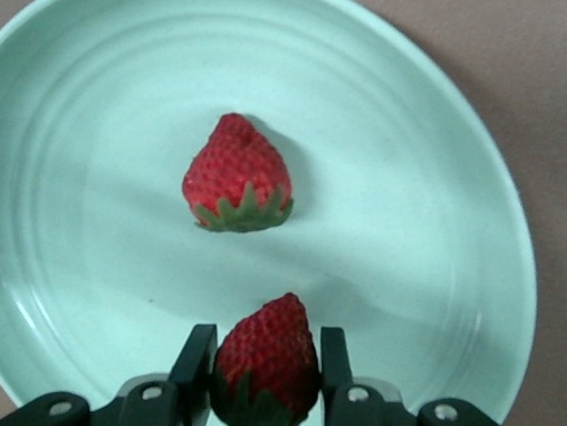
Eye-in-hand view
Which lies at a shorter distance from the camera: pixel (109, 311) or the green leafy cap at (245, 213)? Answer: The green leafy cap at (245, 213) is nearer the lens.
